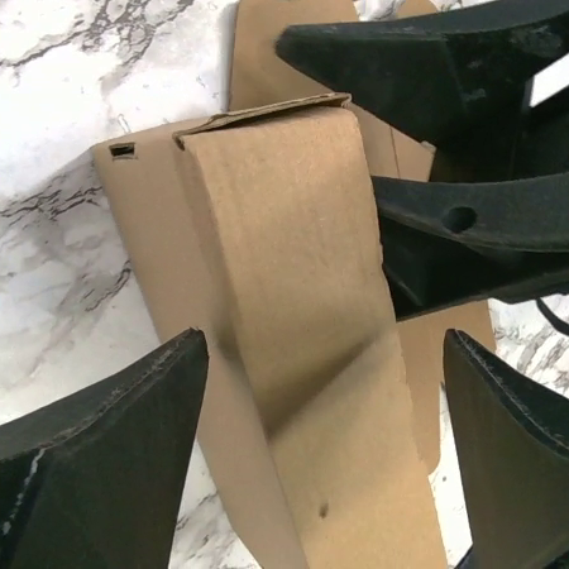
| fingertip approach offset of the box at x=239, y=189 | 16 millimetres |
| gripper lateral delta to the box at x=239, y=189 | 19 millimetres to the left |
